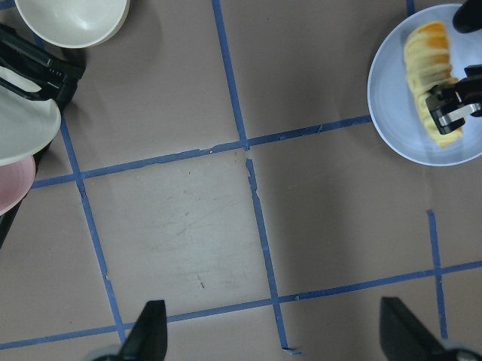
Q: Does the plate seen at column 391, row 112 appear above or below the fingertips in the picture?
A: Above.
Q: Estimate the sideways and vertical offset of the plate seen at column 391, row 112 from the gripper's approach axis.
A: 18.3 cm right; 11.5 cm up.
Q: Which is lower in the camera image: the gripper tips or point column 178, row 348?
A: Point column 178, row 348.
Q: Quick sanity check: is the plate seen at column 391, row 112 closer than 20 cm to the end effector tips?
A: No.
